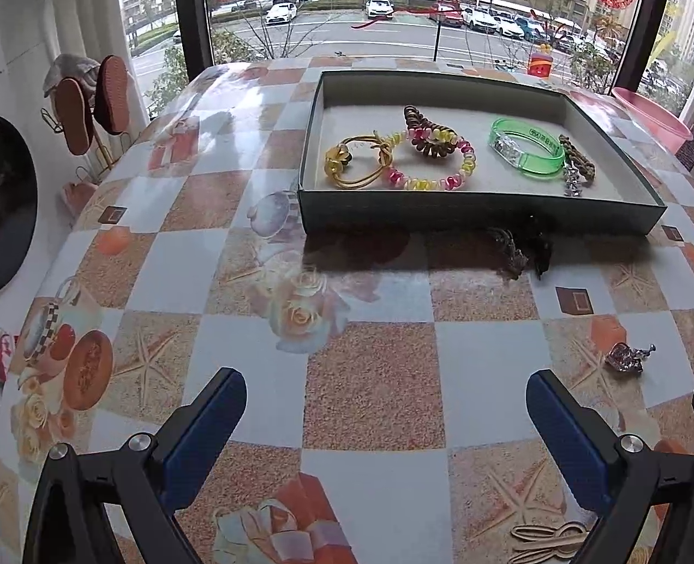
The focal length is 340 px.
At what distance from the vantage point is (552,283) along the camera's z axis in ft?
0.597

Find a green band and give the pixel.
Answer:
(526,155)

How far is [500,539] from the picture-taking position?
103mm

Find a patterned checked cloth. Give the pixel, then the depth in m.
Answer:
[371, 381], 0.153 m

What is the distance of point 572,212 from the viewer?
18.7cm

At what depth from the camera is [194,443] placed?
0.077 metres

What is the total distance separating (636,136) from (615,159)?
0.594 feet

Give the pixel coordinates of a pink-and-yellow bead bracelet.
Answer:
(436, 168)

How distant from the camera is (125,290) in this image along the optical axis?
18.9cm

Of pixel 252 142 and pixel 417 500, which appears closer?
pixel 417 500

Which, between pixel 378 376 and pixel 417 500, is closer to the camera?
pixel 417 500

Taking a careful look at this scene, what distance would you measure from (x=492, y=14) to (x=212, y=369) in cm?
132.2

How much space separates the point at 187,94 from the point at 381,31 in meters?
0.898

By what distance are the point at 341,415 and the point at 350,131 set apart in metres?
0.238

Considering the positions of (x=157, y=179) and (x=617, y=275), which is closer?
(x=617, y=275)

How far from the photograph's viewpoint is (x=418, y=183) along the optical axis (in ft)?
0.728

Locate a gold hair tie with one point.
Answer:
(352, 163)

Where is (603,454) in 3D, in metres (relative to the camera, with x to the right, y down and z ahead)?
(0.060, 0.042, 0.055)

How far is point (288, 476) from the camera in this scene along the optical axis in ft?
0.420

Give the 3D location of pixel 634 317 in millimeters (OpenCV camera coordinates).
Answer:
(189, 25, 162)

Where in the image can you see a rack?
(102, 148)

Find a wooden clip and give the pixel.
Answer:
(545, 545)

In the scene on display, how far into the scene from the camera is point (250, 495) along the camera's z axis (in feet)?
0.402
